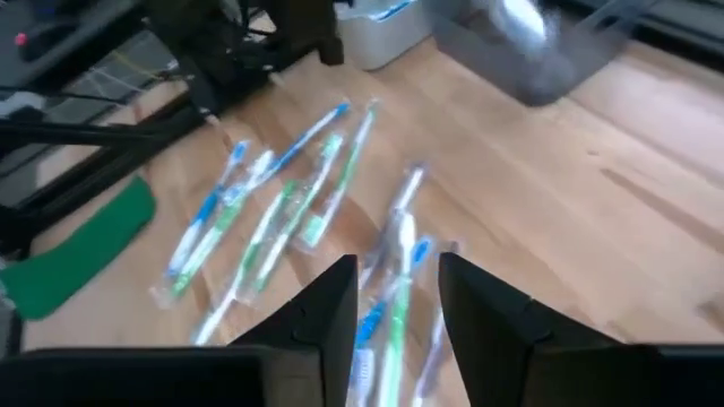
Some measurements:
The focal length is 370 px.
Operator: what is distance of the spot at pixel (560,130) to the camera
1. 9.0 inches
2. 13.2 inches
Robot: 2.
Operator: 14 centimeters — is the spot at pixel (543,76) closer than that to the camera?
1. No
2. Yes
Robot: 1.
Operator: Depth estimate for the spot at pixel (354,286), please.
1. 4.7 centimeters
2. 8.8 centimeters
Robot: 2.
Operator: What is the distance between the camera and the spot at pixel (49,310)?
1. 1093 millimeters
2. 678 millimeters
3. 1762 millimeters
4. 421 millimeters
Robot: 4.
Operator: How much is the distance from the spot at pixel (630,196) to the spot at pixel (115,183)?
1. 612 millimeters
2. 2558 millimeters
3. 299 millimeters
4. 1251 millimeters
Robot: 1.
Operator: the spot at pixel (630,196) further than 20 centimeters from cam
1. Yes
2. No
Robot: 1.
